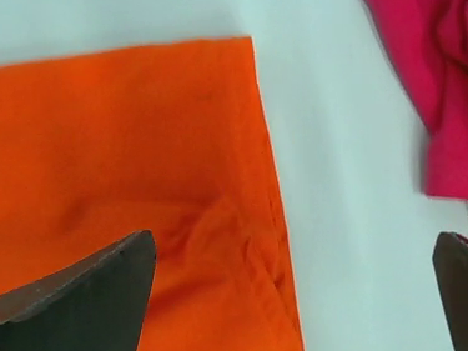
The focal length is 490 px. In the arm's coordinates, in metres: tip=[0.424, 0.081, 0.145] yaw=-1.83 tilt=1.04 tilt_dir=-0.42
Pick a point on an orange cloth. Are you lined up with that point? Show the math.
Orange cloth: pixel (30, 164)
Where the gripper would land if lowered straight down: (236, 246)
Offset right in the picture ≈ -0.104 m
Offset up in the picture ≈ 0.040 m
Picture right, in the arm's axes = (cos(yaw), sin(yaw)) = (cos(-1.83), sin(-1.83)) = (-0.256, -0.967)
Picture up, in the arm's axes = (-sin(yaw), cos(yaw)) = (0.967, -0.256)
Move = offset right × picture right + offset up × picture up = -0.104 × (-0.256, -0.967) + 0.040 × (0.967, -0.256) = (0.065, 0.090) m
Goal = tip + move = (0.424, 0.081) + (0.065, 0.090) = (0.489, 0.171) m
Distance to move = √(0.065² + 0.090²) = 0.111 m
Lined up (within 0.02 m)? 0.111 ≥ 0.02, so no
